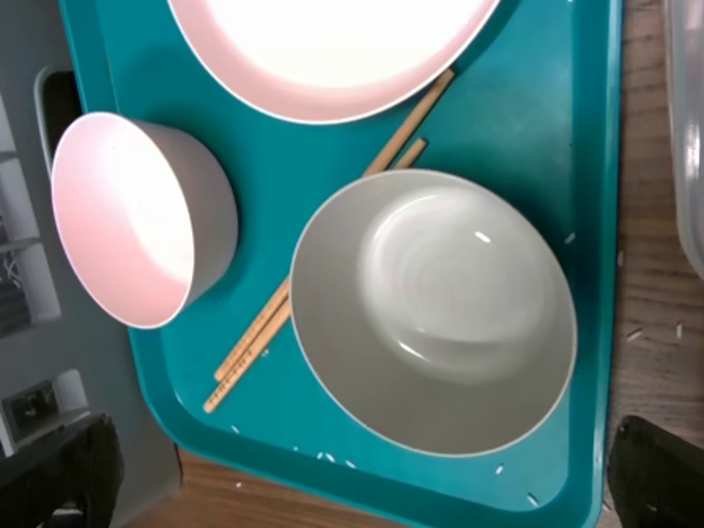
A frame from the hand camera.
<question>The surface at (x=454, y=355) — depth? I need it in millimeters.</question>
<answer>246 mm.</answer>
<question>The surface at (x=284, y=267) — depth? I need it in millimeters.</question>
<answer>291 mm.</answer>
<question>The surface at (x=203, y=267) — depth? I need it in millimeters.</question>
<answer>266 mm.</answer>
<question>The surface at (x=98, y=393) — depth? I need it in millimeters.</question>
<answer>351 mm.</answer>
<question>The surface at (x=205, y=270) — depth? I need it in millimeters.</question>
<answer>269 mm.</answer>
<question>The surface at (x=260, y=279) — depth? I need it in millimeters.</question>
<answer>303 mm.</answer>
